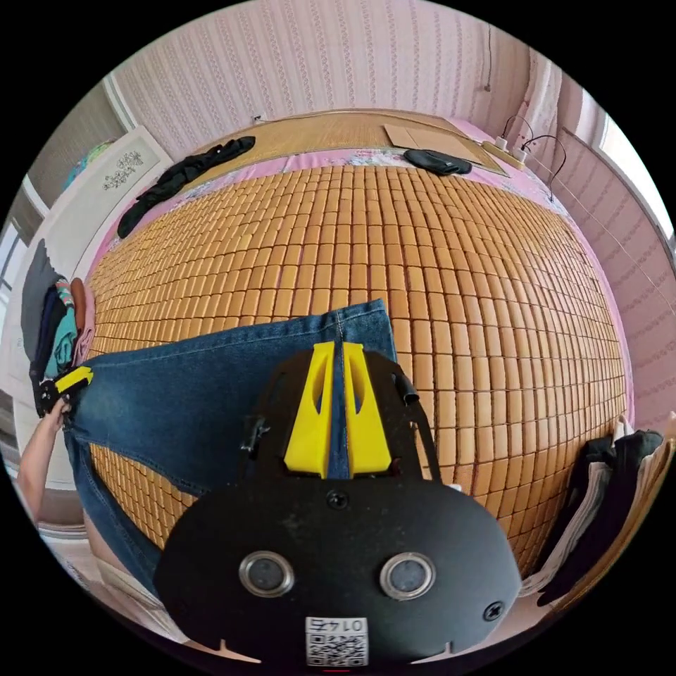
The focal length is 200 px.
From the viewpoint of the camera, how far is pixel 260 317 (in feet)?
0.740

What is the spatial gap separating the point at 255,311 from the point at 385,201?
0.887ft

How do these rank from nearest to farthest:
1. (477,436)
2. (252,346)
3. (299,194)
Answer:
1. (477,436)
2. (252,346)
3. (299,194)

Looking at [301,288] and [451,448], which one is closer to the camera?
[451,448]

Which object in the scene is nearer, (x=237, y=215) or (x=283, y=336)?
(x=283, y=336)

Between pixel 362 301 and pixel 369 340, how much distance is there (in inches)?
1.93

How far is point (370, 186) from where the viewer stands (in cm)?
28.9

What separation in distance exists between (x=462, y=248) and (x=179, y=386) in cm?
43.2

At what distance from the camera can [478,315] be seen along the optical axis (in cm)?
19.5

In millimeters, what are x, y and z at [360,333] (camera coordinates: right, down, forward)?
(23, -12, 200)

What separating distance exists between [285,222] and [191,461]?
361 mm

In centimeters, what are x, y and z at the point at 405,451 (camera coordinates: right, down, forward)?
(2.4, 3.7, 6.0)

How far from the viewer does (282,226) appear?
27.1 cm

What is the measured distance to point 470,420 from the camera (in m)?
0.163

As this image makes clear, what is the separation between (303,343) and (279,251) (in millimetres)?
147

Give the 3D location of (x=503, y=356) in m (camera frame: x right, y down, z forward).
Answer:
(0.188, 0.013, 0.177)

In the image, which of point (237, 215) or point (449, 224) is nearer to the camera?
point (449, 224)

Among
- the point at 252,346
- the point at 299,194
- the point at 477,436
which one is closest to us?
the point at 477,436

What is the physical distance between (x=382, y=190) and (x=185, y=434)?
18.75 inches

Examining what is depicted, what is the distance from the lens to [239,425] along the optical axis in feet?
0.609

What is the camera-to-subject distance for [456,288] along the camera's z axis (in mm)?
208

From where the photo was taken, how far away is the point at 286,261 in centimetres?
24.7

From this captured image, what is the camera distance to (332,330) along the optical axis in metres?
0.207
